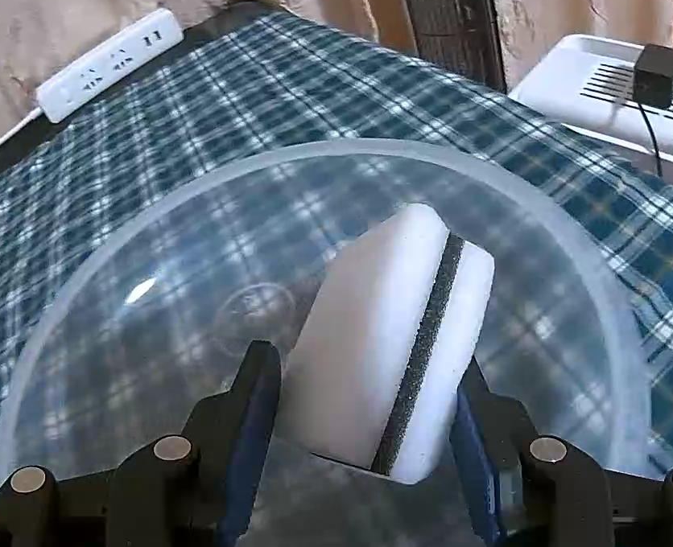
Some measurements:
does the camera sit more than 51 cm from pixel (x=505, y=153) no
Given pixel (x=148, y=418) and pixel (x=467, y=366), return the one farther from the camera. pixel (x=148, y=418)
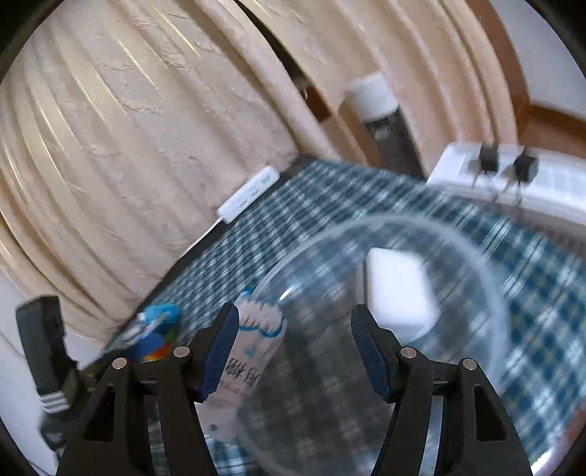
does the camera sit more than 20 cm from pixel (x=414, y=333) no
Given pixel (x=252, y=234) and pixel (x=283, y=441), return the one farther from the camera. pixel (x=252, y=234)
